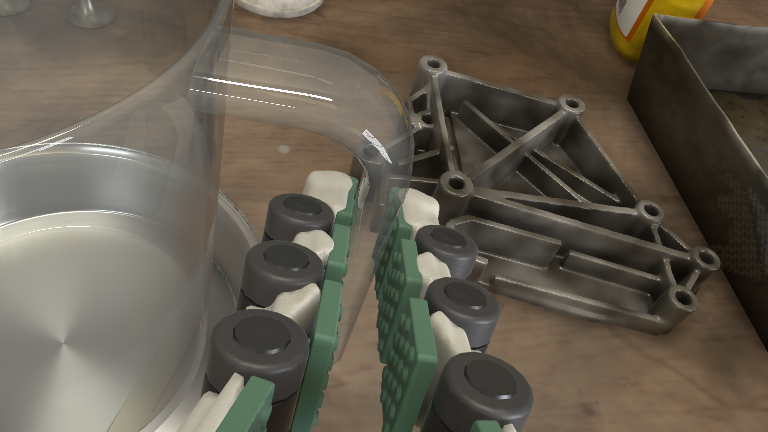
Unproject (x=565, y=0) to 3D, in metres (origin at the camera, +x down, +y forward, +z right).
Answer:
(-0.177, 0.493, 0.149)

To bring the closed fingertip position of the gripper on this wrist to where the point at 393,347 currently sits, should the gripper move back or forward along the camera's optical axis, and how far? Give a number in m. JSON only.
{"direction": "back", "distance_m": 0.032}

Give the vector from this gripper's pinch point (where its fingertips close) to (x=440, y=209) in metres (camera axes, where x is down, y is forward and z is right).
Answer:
(-0.011, 0.139, 0.032)

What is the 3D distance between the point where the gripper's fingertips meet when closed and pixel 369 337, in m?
0.121

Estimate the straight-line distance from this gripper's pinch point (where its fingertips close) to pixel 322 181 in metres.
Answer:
0.020

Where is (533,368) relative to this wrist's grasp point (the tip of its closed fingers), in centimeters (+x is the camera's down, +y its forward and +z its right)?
(6.0, 11.8, 7.1)

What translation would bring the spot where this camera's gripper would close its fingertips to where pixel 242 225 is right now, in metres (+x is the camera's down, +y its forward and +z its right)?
(-0.004, 0.087, -0.051)

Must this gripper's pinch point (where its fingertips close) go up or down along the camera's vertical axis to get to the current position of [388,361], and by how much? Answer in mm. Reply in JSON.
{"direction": "down", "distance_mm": 20}

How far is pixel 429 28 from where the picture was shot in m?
0.427

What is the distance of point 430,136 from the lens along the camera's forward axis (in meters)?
0.329

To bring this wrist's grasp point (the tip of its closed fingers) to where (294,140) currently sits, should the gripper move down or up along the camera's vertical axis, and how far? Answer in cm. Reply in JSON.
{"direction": "up", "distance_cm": 4.9}

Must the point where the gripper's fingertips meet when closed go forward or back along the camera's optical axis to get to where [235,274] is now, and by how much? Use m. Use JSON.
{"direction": "forward", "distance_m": 0.096}

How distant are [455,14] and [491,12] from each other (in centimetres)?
3.2

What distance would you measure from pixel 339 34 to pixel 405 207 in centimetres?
28.0

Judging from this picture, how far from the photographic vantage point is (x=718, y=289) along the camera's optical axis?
0.320 m

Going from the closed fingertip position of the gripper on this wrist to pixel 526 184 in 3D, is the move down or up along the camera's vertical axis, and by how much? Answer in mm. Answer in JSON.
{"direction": "up", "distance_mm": 26}

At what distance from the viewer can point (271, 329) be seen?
0.091m

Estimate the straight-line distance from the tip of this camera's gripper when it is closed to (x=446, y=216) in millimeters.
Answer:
146

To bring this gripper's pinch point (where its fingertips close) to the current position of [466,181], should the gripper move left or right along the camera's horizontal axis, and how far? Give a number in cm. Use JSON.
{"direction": "right", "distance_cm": 4.4}

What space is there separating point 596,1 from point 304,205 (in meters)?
0.453
